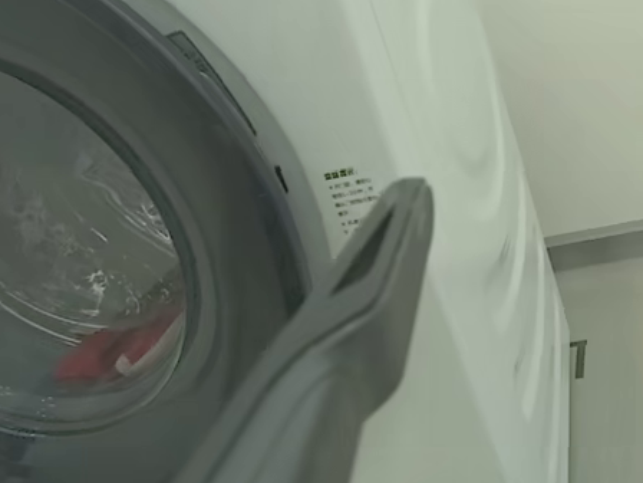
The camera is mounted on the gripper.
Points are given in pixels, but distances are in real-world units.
Prompt: Distance from pixel (533,337) to pixel (401,120)? Round it.
Response: 13 inches.

Prompt: Please estimate how far pixel (43,476) lies from pixel (610,209). Round it.
Response: 30 inches.

Prompt: Distance of pixel (401,120) from the lens? Round it.
Response: 18 inches.

Prompt: How far away from the viewer does pixel (43,476) sit? Round it.
Response: 25 inches.

Prompt: how far away is pixel (349,105) from pixel (94,177)
Round it.
Response: 8 inches.

